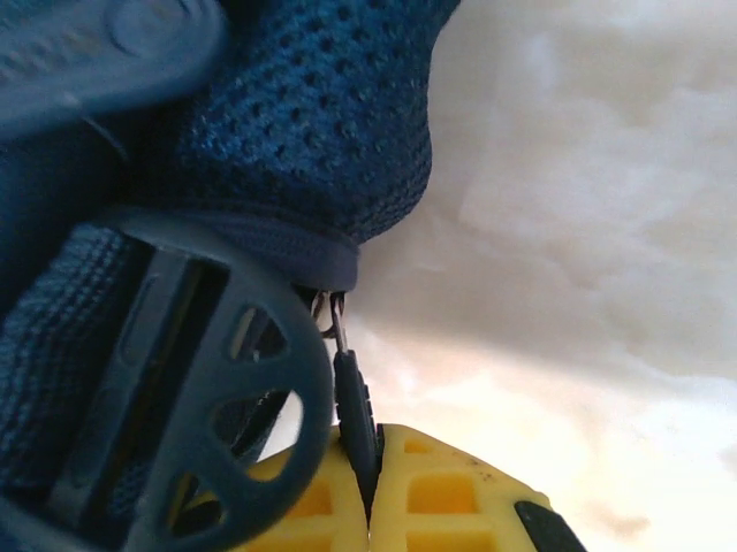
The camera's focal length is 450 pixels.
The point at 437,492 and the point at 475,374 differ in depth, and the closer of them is the point at 437,492.
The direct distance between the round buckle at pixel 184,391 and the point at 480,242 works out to 10.7 cm.
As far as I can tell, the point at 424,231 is 14.4 cm from the camera.
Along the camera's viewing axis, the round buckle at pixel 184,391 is 5.2 cm out.
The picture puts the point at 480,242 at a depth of 14.0 cm.
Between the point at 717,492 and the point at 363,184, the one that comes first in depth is the point at 363,184.
